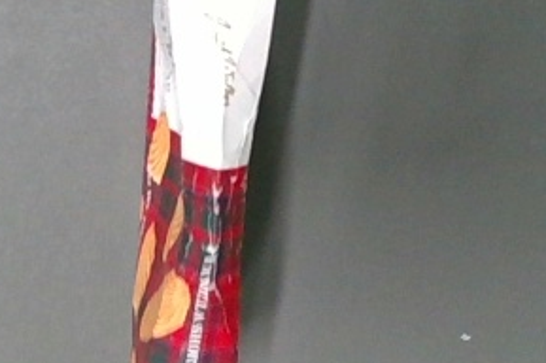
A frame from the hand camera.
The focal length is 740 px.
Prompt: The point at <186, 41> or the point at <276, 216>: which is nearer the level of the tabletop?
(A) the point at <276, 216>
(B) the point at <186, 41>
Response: A

